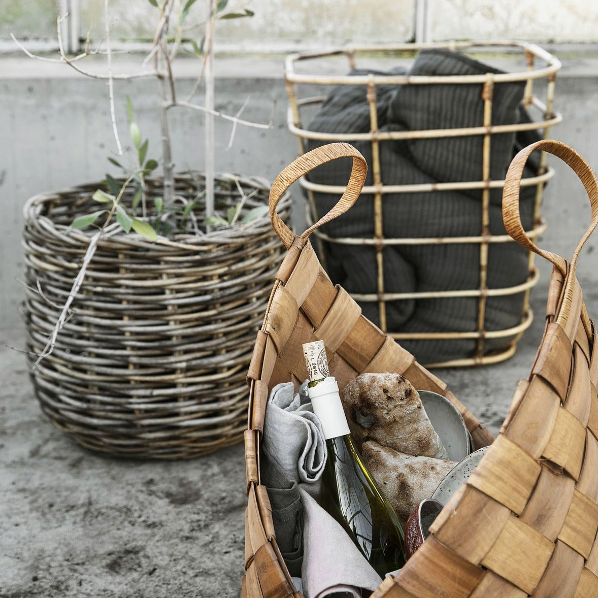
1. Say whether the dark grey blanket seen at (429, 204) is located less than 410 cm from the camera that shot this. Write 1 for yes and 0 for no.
1
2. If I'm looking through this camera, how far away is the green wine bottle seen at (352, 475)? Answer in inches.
Approx. 44.7 in.
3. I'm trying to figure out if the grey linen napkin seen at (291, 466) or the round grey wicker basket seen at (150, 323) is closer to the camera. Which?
The grey linen napkin.
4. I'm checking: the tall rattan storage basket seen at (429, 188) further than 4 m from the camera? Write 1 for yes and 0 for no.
0
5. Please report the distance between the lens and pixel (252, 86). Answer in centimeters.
Approx. 210.0 cm.
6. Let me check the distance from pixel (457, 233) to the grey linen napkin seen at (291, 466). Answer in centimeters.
Approx. 80.5 cm.
